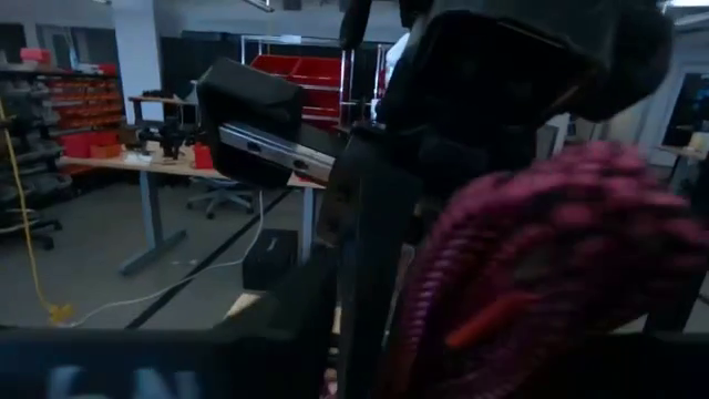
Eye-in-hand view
1. Determine whether the surface at <314, 171> is positioned at a distance of less than 0.07 meters from the camera.
Options: Yes | No
No
2. Depth to the surface at <240, 202>, please.
Options: 1.10 meters | 2.15 meters | 4.20 meters
4.20 meters
3. How far is the surface at <296, 44> beyond the surface at <198, 351> as seen from the camera?
Options: 2.36 meters | 8.03 meters | 4.35 meters | 1.28 meters
4.35 meters
4. Which of the two, the surface at <17, 256> or the surface at <103, 221>, is further from the camera?
Options: the surface at <103, 221> | the surface at <17, 256>
the surface at <103, 221>
5. What's the length of the vector from the surface at <103, 221> to the surface at <240, 202>?
Options: 0.87 meters | 0.55 meters | 1.36 meters
1.36 meters
6. distance from camera to the surface at <191, 242>?
Options: 0.91 meters | 3.28 meters | 0.48 meters | 1.73 meters
3.28 meters
7. Compute the norm of the vector from the surface at <314, 171> to the surface at <191, 242>.
Options: 3.49 meters | 8.09 meters | 5.32 meters | 12.30 meters
3.49 meters
